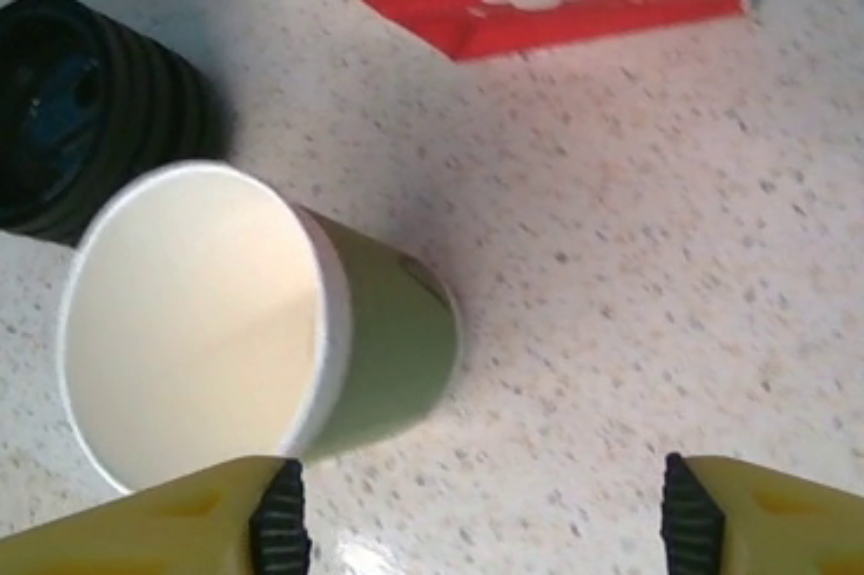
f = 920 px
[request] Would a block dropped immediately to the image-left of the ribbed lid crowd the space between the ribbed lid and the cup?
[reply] no
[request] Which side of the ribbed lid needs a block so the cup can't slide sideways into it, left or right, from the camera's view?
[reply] right
